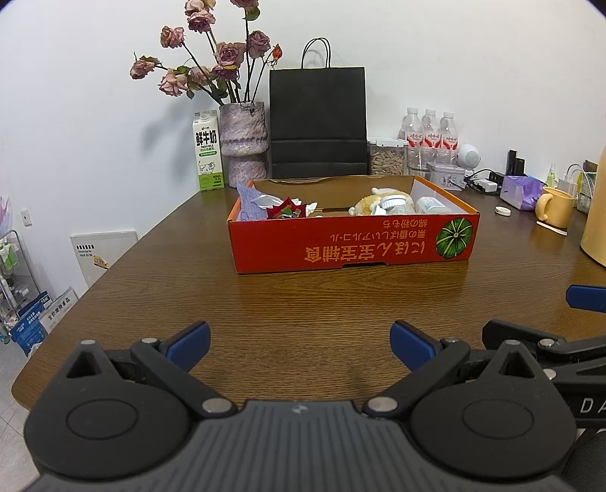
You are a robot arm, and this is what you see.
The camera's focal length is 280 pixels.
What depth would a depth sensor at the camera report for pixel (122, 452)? 3.6 centimetres
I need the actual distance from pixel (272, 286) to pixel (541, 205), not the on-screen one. 61.5 centimetres
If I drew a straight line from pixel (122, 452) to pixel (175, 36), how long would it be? 79.1 centimetres
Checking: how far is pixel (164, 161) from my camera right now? 85.4 centimetres
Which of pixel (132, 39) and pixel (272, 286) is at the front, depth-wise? Pixel (272, 286)
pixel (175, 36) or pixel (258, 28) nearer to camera Pixel (175, 36)
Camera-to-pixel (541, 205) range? 46.5 centimetres
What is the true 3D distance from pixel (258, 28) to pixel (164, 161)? 53.9 centimetres
